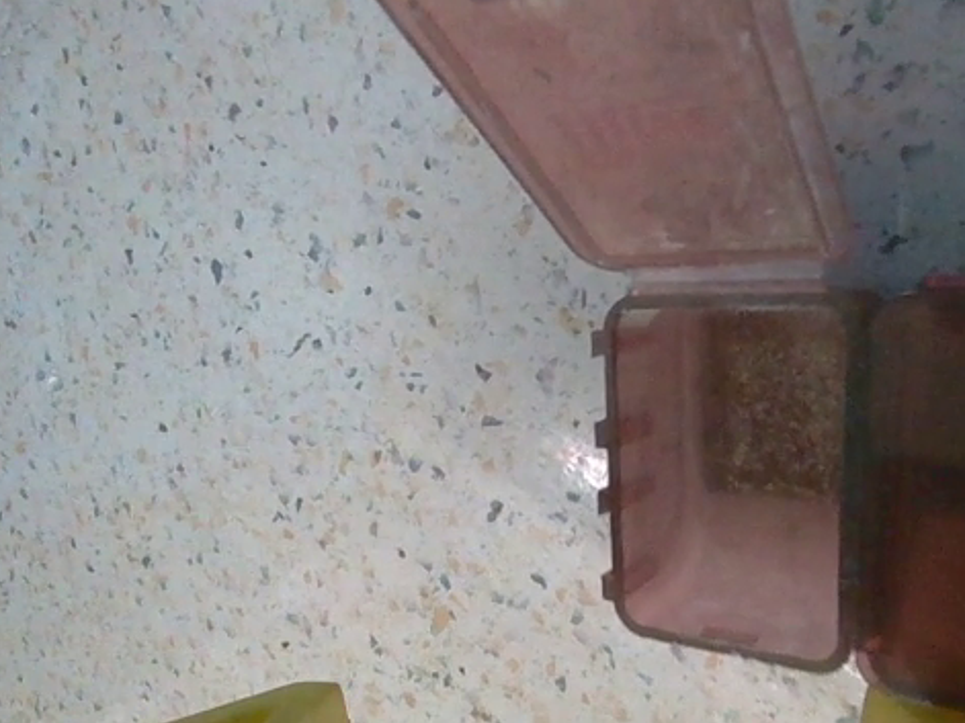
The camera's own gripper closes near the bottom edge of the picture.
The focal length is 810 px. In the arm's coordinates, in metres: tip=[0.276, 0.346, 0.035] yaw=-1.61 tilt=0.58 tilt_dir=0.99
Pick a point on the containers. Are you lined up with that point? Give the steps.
Containers: at (896, 539)
Where the gripper would land: (686, 641)
Offset right in the image: about 0.031 m
Offset up in the image: about 0.026 m
Image right, in the arm's axes = (cos(yaw), sin(yaw)) = (cos(-1.61), sin(-1.61)) = (-0.039, -0.999)
Image up, in the arm's axes = (-sin(yaw), cos(yaw)) = (0.999, -0.039)
Move = offset right * image right + offset up * image up = 0.031 * (-0.039, -0.999) + 0.026 * (0.999, -0.039) = (0.025, -0.032) m
New position = tip + move = (0.276, 0.346) + (0.025, -0.032) = (0.301, 0.314) m
Length of the move = sqrt(0.025^2 + (-0.032)^2) = 0.041 m
Lined up (within 0.02 m)? 0.041 >= 0.02, so no
